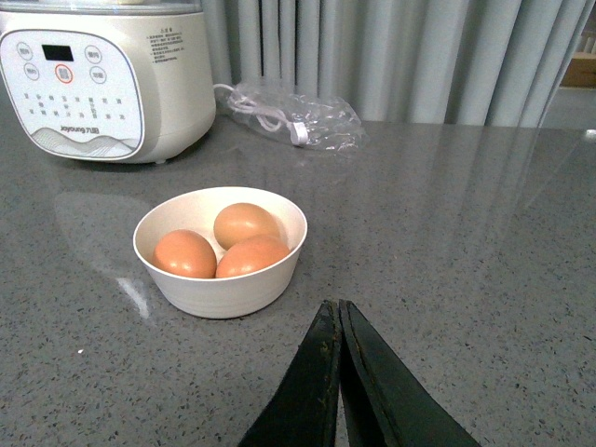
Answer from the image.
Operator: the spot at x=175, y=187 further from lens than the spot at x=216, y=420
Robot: Yep
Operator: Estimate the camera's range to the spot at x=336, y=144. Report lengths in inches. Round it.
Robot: 21 in
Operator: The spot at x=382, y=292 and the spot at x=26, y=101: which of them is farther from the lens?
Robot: The spot at x=26, y=101
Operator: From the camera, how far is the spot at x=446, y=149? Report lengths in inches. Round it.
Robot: 21 in
